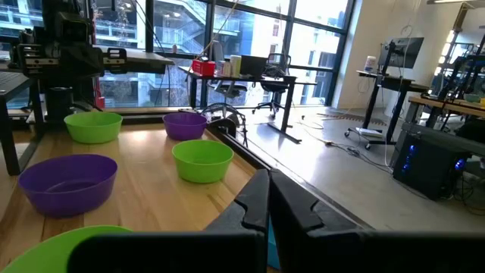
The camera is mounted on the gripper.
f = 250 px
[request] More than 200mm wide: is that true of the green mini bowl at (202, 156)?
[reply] no
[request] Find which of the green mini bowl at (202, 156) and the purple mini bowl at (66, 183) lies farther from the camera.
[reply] the green mini bowl
